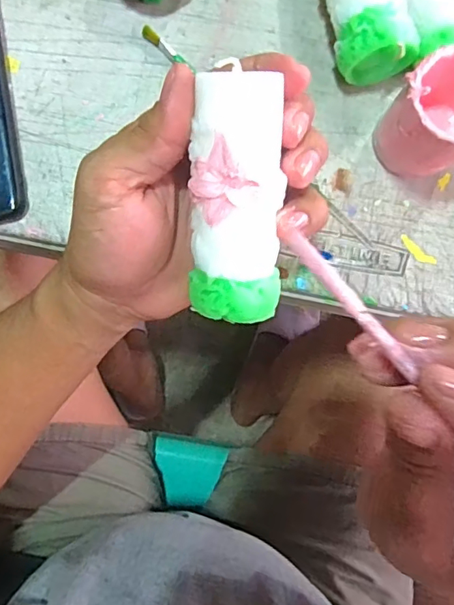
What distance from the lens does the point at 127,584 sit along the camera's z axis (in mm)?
328

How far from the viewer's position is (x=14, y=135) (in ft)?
0.903

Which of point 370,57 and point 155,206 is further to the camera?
point 370,57

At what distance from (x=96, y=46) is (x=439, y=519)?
29.4 cm

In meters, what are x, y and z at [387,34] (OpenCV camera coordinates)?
(0.084, -0.140, 0.250)

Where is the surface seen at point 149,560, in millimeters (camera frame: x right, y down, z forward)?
(-53, 165, 353)

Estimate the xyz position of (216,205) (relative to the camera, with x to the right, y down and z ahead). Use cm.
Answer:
(-0.4, -4.1, 20.1)

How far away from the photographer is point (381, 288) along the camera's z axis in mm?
290

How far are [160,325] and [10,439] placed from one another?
71.7 cm

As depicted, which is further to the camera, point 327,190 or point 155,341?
point 155,341

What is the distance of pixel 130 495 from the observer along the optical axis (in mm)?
526

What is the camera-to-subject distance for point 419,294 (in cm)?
29.1

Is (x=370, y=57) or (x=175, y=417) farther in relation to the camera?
(x=175, y=417)

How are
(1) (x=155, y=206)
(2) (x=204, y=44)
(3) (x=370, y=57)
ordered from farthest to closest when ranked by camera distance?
(2) (x=204, y=44) → (3) (x=370, y=57) → (1) (x=155, y=206)

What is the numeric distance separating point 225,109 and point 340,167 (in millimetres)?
114

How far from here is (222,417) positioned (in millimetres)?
1029

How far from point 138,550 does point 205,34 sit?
344 millimetres

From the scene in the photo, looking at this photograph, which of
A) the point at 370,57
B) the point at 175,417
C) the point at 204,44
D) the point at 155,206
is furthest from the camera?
the point at 175,417

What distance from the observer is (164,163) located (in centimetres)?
20.6

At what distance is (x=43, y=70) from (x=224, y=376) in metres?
0.802

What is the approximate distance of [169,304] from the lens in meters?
0.258

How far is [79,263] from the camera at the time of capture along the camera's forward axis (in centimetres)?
21.9

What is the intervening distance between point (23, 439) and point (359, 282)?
0.728 feet
